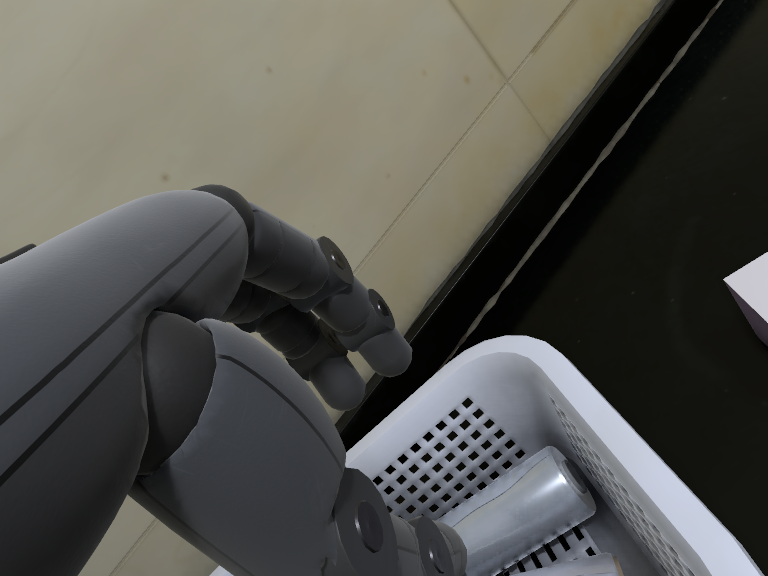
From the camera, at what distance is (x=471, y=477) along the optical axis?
40.3cm

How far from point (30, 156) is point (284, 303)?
24.7 cm

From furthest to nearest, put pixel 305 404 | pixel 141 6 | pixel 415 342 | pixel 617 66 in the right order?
pixel 617 66 > pixel 415 342 > pixel 141 6 > pixel 305 404

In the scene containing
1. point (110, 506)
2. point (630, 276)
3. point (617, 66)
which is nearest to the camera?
point (110, 506)

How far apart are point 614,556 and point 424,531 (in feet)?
0.642

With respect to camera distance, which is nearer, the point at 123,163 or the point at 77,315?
the point at 77,315

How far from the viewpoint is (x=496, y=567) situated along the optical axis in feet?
1.056

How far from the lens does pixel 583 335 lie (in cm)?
41.3

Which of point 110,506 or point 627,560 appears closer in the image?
point 110,506

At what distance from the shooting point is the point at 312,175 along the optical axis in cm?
42.0

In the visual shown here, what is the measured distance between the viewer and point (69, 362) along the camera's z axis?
6.7 centimetres

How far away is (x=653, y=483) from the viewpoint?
23.2 centimetres

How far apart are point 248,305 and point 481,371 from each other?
0.204 metres

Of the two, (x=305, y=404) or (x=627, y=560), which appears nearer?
(x=305, y=404)

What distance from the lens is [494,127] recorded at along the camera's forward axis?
0.482 metres

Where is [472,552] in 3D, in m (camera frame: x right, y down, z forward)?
(0.049, 0.146, 0.321)

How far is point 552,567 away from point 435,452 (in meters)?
0.099

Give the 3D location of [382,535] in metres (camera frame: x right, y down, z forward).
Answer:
(0.000, 0.047, 0.110)

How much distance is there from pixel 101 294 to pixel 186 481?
29 millimetres

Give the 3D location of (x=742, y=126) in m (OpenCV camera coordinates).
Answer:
(0.267, -0.120, 0.433)

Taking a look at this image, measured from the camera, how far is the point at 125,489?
0.072m

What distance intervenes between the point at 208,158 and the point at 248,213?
27.0cm

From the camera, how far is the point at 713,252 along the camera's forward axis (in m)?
0.383
